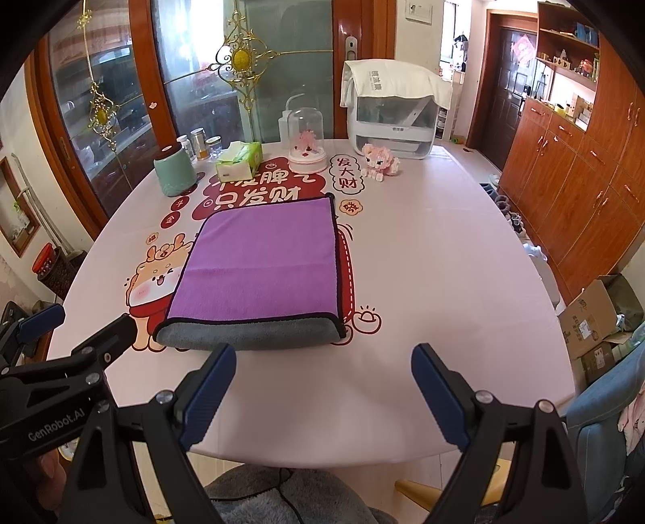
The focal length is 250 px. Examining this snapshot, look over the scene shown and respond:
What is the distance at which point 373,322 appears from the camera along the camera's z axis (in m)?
0.35

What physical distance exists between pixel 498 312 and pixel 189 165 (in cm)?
80.3

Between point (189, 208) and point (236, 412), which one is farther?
point (189, 208)

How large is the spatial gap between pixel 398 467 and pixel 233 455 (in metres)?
0.86

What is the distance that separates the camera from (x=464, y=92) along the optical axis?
217.7 centimetres

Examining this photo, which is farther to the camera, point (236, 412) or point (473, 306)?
point (473, 306)

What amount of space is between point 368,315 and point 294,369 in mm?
132

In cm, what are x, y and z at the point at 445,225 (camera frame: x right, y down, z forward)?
(26.2, -11.1, 47.7)

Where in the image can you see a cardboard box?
(597, 319)

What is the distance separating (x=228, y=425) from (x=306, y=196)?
0.48 m

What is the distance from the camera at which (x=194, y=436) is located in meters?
0.07

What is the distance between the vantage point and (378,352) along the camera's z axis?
12.70 inches

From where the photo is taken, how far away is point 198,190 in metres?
0.59

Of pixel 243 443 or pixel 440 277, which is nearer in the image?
pixel 243 443

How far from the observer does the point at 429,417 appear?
26.2 cm

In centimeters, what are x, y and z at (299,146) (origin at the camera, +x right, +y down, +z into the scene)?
(-6.2, -33.7, 57.2)

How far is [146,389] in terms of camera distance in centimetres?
27.9

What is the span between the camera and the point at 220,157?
1.873 ft
